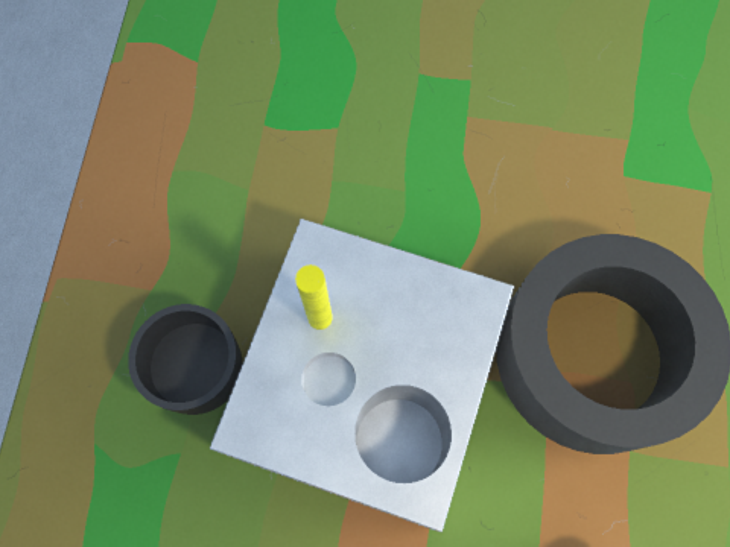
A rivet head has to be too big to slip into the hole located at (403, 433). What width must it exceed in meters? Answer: 0.047 meters.
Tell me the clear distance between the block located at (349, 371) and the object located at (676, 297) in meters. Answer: 0.004 meters.
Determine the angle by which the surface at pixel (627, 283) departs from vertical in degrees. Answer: 0 deg.
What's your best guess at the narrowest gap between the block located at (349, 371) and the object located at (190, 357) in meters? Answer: 0.010 meters.
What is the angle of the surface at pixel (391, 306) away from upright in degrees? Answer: 90 deg.
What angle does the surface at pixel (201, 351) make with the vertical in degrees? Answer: 90 deg.
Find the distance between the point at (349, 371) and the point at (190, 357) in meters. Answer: 0.102 meters.
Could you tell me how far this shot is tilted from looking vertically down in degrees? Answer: 18 deg.
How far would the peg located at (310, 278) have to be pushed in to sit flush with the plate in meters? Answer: 0.066 meters.
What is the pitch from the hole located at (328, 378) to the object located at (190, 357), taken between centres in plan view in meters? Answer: 0.082 meters.
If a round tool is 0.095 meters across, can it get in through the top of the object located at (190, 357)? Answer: Nope.
